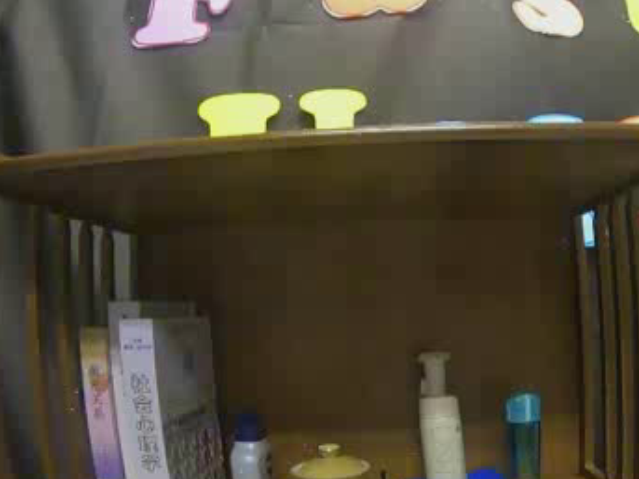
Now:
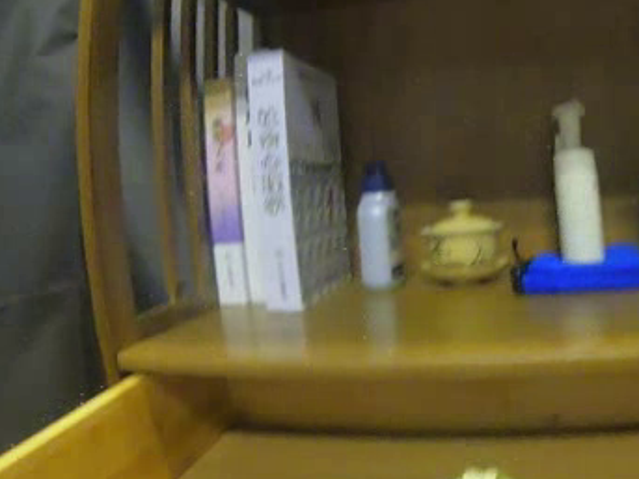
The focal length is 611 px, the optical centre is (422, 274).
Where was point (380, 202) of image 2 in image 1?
[253, 450]
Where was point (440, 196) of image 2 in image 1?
[312, 431]
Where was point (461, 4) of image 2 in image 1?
[335, 229]
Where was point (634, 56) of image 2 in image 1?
[503, 284]
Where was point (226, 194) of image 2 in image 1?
[106, 440]
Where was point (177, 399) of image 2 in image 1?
out of view
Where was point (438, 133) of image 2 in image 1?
[311, 359]
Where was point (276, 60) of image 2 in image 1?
[146, 326]
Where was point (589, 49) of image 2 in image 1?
[461, 273]
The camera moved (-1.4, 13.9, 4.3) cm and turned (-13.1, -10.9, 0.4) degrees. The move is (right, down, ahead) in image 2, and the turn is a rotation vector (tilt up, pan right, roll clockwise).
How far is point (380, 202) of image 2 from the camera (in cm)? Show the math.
Match in image 1: (253, 450)
Lens distortion: too large to triangulate
Depth ≈ 56.5 cm
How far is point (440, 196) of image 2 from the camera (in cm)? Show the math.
Match in image 1: (312, 431)
Lens distortion: too large to triangulate
Depth ≈ 68.7 cm
